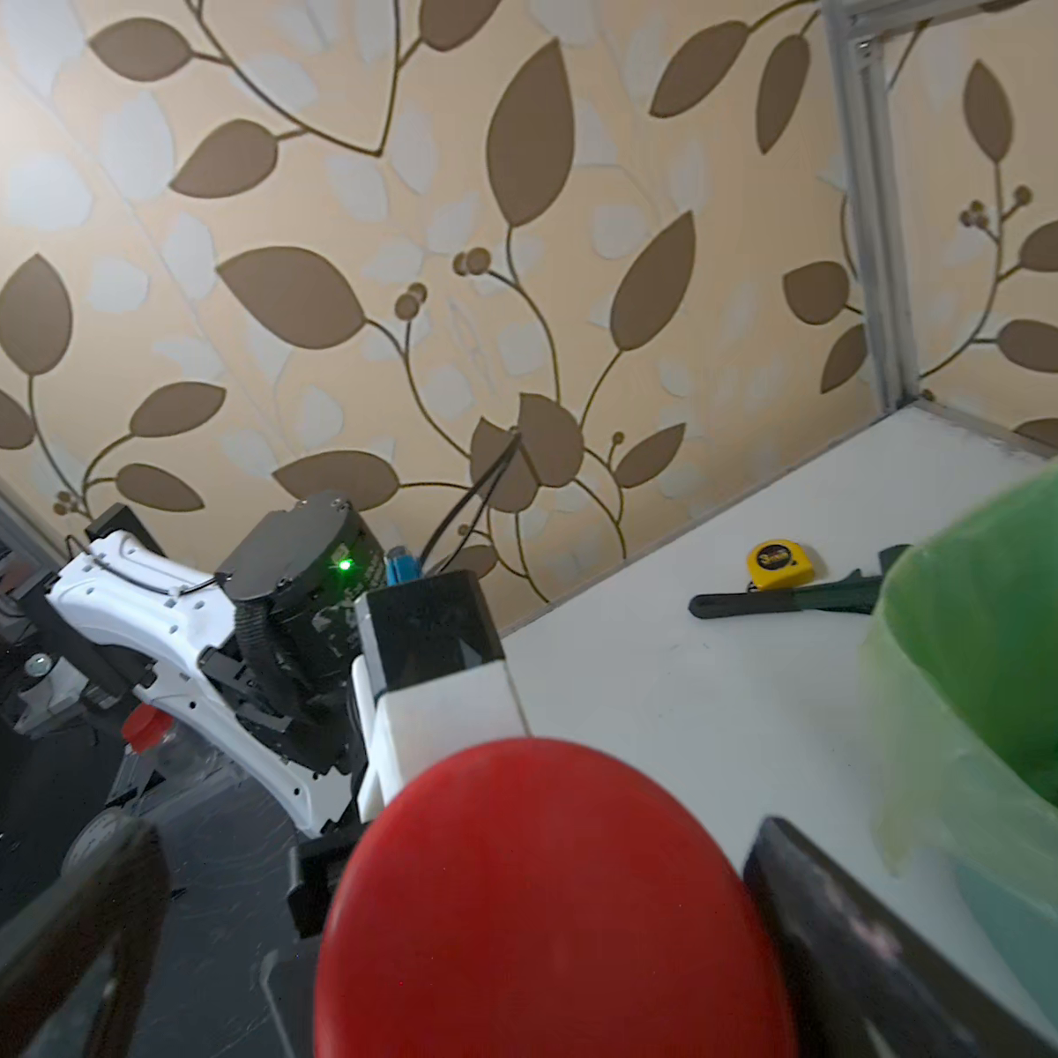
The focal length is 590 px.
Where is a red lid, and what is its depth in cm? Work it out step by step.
Location: (541, 920)
Endpoints: (335, 898), (748, 898)
Size in the image = 748 - 335 = 413 px
True size ≈ 5.7 cm
Distance = focal length · true size / size in the image = 590 · 5.7 / 413 = 8.1 cm
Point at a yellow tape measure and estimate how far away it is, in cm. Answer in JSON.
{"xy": [782, 567], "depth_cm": 64.4}
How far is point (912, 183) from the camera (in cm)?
64.0
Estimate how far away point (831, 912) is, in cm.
7.4
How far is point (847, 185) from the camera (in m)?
0.677
